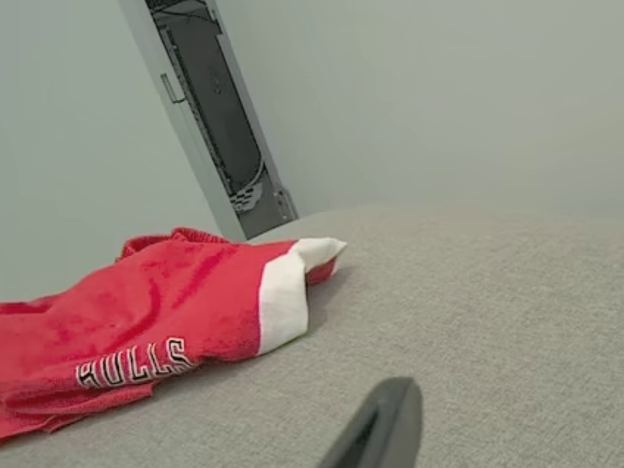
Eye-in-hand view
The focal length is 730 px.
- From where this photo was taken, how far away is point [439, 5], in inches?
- Close to 34 in.
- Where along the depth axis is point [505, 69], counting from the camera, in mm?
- Depth: 836 mm.
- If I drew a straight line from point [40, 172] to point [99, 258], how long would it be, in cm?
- Approximately 11 cm.
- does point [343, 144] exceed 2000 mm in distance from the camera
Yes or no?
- No.
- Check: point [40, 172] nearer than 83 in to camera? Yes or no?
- Yes.
